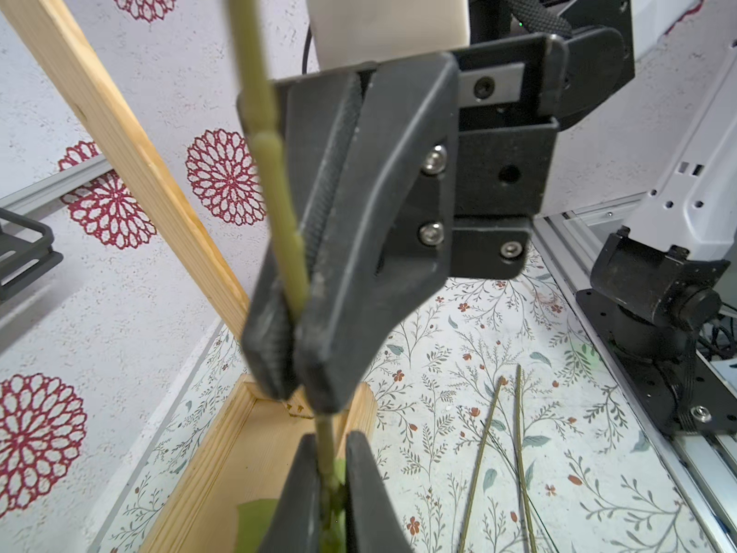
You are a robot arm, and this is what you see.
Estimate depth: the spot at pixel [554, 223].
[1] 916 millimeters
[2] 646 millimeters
[2] 646 millimeters
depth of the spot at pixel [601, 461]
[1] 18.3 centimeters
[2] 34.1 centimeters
[2] 34.1 centimeters
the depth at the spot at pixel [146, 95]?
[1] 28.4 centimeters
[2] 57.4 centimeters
[2] 57.4 centimeters
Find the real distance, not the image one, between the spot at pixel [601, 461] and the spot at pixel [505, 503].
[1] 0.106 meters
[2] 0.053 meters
[1] 0.106 meters
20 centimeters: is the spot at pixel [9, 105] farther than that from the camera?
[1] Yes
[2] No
[1] Yes
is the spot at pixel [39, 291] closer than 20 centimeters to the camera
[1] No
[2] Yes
[1] No
